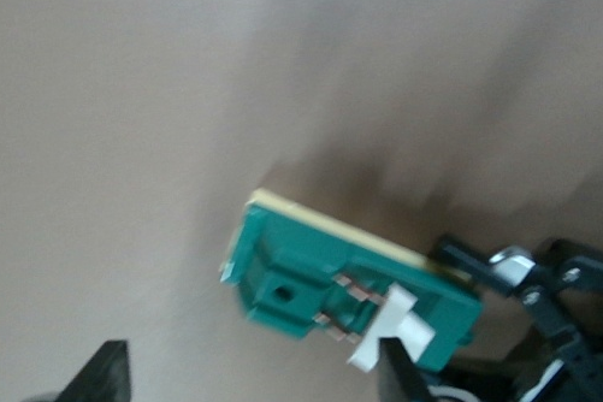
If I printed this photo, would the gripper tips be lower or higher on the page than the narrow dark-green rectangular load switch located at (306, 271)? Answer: lower
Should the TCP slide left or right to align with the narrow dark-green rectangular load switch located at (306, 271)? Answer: right
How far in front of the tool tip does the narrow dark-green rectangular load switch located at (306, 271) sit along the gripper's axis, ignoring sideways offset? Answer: 1.4 in
